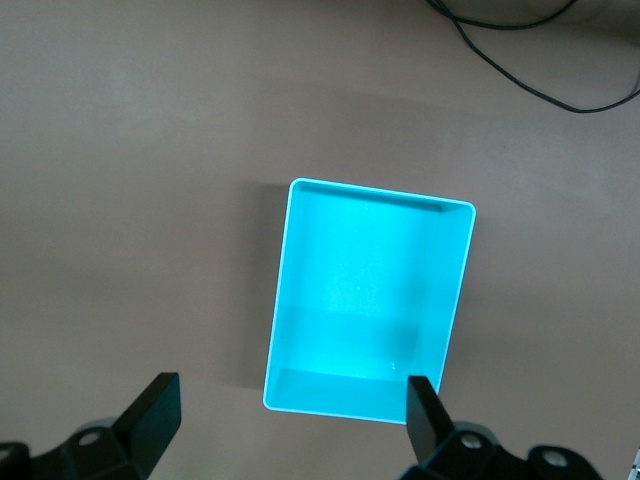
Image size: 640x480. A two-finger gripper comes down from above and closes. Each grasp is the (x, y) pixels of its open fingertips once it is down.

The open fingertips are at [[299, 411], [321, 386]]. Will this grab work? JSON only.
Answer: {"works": true}

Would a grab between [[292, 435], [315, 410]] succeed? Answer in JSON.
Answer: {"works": false, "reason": "misses"}

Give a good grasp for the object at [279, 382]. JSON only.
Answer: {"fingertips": [[256, 352], [284, 365]]}

